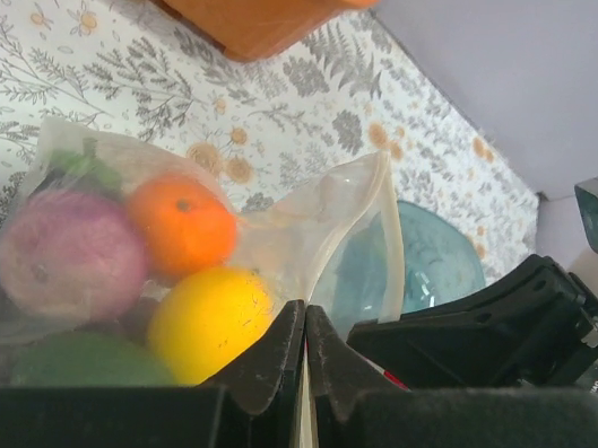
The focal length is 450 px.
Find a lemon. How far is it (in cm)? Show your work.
Position in the image: (216, 313)
Edges: (161, 358), (258, 278)
Size in the image = √((258 − 161)² + (358 − 278)²) = 126 px
Actual size ≈ 7.3 cm
Depth = focal length × actual size / size in the image = 450 × 7.3 / 126 = 26.1 cm
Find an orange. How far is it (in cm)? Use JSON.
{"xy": [188, 228], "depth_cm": 27.0}
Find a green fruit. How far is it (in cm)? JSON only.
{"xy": [70, 359], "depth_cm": 24.4}
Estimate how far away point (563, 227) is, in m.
0.96
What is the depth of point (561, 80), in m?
0.72
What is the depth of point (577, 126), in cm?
79.8
